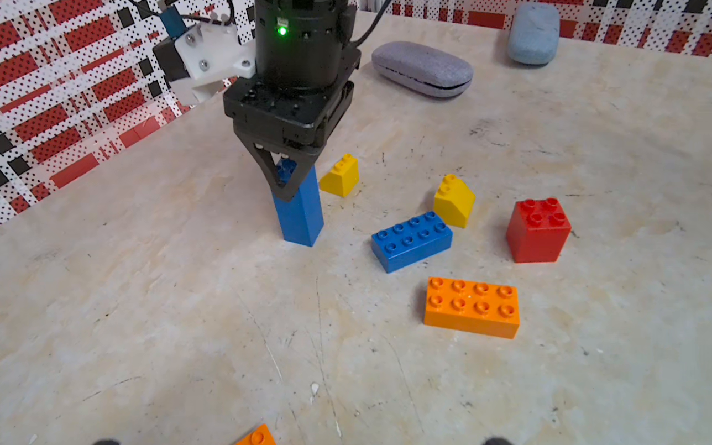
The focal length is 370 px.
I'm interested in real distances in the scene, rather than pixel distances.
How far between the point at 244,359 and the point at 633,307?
29.4 centimetres

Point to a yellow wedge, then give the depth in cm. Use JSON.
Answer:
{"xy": [340, 176], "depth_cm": 39.6}

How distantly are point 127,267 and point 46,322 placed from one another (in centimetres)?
8.7

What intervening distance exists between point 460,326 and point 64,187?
525 millimetres

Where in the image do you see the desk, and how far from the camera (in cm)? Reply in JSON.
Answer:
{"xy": [106, 322], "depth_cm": 31.1}

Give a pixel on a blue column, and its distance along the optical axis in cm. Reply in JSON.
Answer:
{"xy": [303, 218], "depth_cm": 34.0}

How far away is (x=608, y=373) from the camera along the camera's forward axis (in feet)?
0.894

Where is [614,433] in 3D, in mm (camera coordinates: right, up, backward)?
(153, -121, -246)

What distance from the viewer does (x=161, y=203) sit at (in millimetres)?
427

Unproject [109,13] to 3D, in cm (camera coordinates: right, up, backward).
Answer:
(-34.3, 27.2, -48.6)

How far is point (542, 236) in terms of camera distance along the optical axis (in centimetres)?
32.1

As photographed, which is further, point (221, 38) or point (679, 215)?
point (679, 215)

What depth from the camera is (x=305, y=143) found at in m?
0.243

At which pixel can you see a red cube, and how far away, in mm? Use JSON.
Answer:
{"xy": [537, 230], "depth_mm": 318}

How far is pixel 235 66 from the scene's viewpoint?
0.257 m

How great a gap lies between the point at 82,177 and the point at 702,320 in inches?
26.06

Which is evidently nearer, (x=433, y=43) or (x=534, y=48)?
(x=534, y=48)

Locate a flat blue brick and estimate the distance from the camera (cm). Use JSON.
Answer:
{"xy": [412, 239], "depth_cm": 33.4}

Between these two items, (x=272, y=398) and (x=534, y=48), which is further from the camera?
(x=534, y=48)

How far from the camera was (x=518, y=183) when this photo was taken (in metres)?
0.409

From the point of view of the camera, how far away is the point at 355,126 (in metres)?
0.509

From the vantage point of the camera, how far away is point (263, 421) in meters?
0.251
